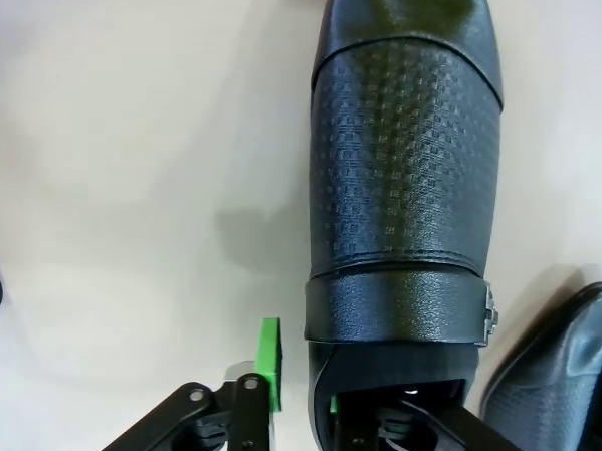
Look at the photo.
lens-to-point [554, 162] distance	16.9 cm
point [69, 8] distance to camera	13.6 cm
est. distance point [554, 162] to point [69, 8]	27.3 cm
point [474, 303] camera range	11.0 cm
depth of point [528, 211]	18.2 cm
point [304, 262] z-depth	19.7 cm
